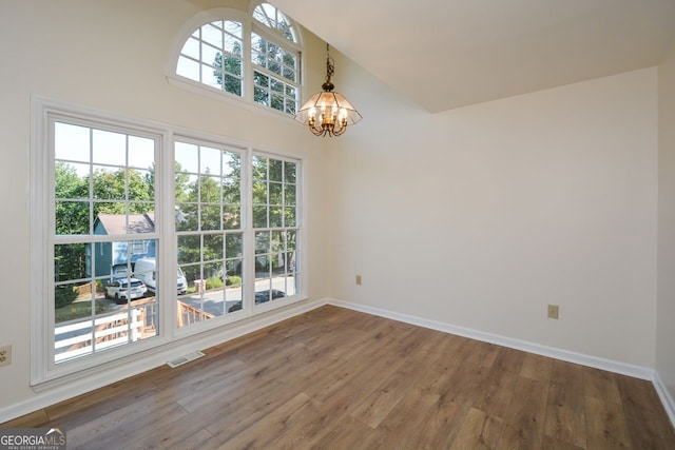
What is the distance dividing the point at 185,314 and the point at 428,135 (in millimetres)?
3186

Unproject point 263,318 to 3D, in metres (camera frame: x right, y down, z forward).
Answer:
(-0.86, 1.09, 3.45)

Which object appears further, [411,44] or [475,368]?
[475,368]

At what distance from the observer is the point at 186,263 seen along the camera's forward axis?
280cm

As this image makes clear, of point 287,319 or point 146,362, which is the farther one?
point 287,319

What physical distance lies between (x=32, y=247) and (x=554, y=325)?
4166 mm

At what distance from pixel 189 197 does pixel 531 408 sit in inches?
126

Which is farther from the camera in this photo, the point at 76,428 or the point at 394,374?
the point at 394,374

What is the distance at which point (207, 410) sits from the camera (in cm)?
199

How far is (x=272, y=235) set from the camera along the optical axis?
3.65 meters

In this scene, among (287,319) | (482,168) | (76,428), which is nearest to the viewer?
(76,428)

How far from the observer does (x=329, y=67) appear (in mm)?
2400

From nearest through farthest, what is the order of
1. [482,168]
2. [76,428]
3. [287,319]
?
[76,428] → [482,168] → [287,319]

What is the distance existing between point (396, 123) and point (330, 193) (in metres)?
1.32

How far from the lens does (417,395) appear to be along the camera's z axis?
7.10ft

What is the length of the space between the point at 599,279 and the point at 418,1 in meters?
2.65

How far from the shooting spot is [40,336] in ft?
6.49

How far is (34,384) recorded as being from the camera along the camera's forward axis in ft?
6.41

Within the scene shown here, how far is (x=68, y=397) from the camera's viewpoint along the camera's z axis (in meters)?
2.09

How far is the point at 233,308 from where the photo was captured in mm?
3188

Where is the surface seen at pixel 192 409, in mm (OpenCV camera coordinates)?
(-976, 1242, 1998)

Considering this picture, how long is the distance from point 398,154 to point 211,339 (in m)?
2.93

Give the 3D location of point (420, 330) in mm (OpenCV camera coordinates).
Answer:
(944, 1203, 3387)
